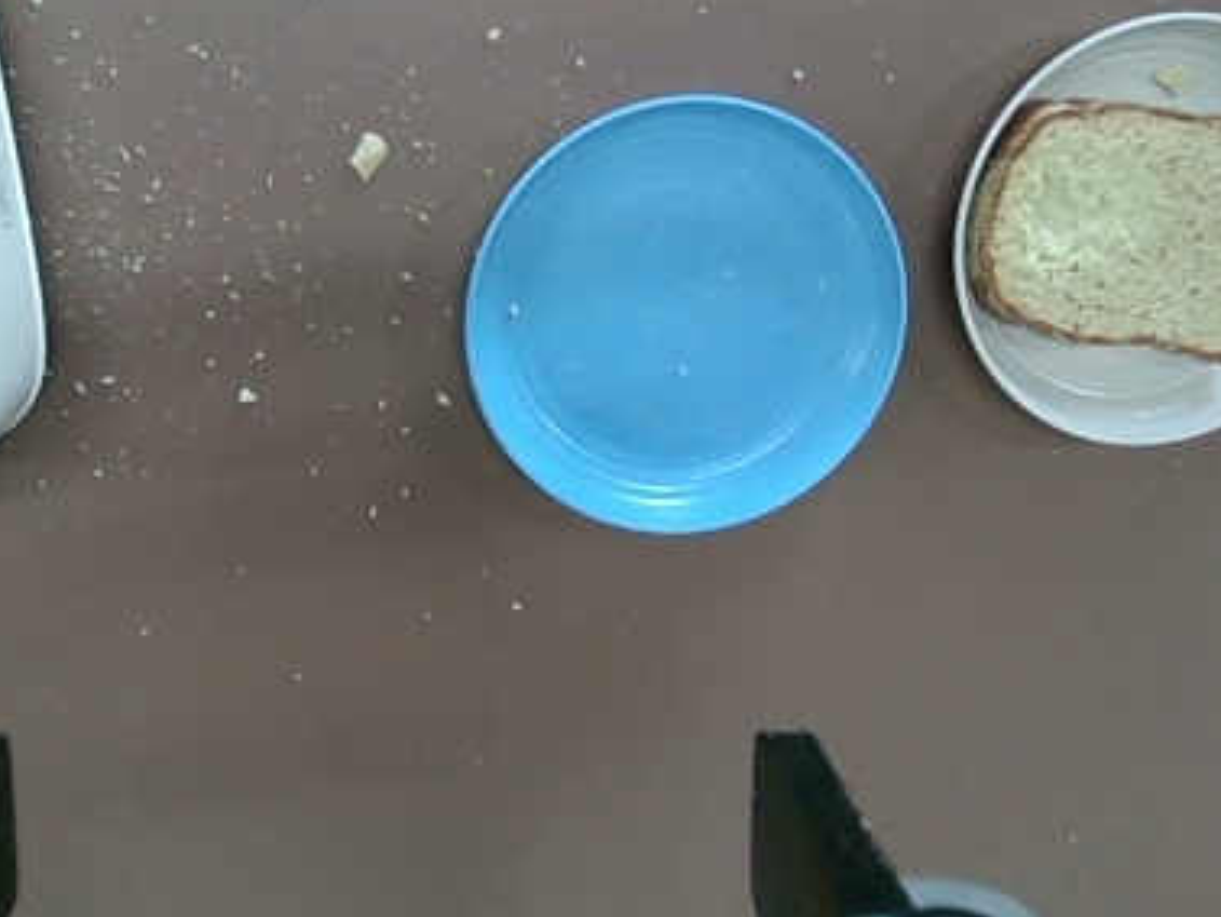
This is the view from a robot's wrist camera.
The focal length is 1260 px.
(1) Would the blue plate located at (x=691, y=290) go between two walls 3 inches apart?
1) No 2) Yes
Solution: 1)
